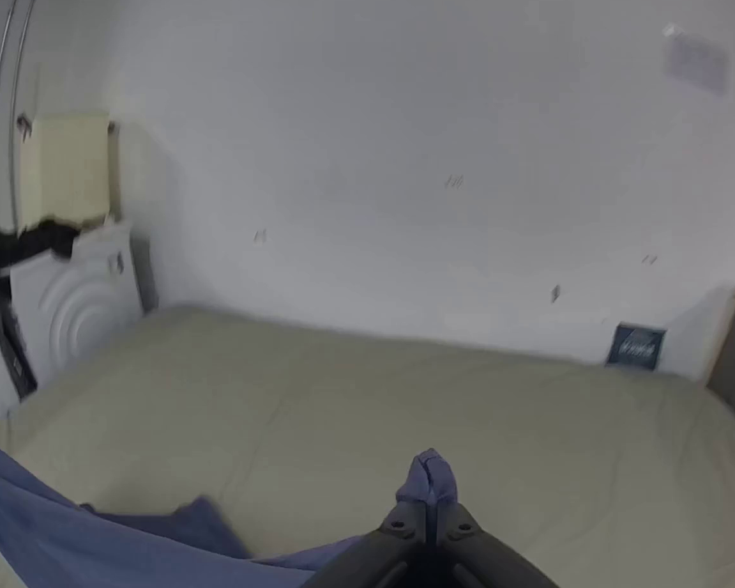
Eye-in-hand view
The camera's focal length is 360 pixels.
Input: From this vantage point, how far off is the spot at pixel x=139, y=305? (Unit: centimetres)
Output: 138.7 centimetres
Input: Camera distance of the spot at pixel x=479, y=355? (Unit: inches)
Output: 38.4 inches
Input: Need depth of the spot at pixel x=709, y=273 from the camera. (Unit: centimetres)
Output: 77.4 centimetres
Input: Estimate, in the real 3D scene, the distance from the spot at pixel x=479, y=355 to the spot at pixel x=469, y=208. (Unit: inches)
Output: 16.6 inches
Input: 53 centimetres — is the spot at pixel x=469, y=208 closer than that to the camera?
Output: no
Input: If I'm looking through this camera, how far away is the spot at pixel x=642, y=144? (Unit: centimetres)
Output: 76.4 centimetres
